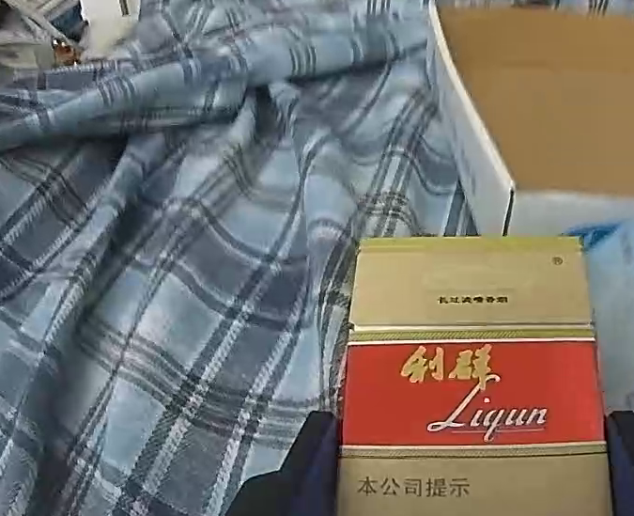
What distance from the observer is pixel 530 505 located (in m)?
0.098

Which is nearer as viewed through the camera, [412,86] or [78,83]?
[78,83]

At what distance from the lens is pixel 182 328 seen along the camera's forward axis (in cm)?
19.7

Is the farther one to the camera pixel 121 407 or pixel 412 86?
pixel 412 86

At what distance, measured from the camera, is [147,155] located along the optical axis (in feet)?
0.895

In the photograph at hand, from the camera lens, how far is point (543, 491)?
0.323ft

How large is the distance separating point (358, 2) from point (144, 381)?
1.106ft

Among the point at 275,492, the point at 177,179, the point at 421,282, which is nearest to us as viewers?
the point at 275,492

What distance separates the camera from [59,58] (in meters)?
0.322

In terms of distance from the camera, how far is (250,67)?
11.31 inches

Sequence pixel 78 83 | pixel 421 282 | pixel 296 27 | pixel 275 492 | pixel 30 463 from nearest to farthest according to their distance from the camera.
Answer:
1. pixel 275 492
2. pixel 421 282
3. pixel 30 463
4. pixel 78 83
5. pixel 296 27

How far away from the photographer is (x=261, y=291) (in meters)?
0.212

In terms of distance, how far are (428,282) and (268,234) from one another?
0.367 feet

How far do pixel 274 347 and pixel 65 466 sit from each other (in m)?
0.083

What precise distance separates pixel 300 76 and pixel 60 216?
0.145 metres

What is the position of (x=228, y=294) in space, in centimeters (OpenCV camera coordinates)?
(-3.3, 1.3, 21.1)

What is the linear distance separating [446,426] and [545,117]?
0.744ft

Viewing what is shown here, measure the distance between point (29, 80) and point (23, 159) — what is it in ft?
0.191

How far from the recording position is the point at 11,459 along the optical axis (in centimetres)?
15.9

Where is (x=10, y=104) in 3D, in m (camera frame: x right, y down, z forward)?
(-0.145, -0.068, 0.233)

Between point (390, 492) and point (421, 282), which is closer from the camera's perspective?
point (390, 492)

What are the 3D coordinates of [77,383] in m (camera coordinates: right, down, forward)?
(-0.085, 0.041, 0.186)

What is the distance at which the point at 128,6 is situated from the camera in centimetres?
156.9
